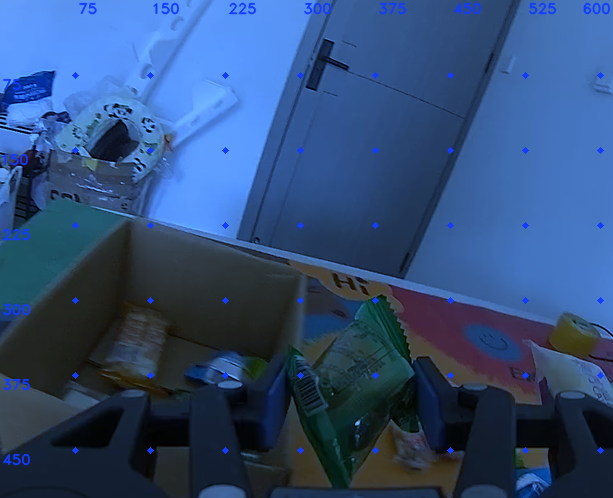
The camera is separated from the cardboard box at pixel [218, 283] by 1.2 feet.
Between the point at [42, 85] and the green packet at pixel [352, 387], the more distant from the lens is the point at [42, 85].
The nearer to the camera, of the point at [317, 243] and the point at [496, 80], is the point at [496, 80].
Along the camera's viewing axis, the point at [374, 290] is 2.0 feet out.
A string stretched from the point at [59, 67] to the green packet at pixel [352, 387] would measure 7.0 feet.
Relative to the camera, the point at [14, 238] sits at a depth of 1.4 feet.
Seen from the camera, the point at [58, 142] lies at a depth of 5.0 feet.
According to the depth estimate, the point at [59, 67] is 5.6 feet from the camera.
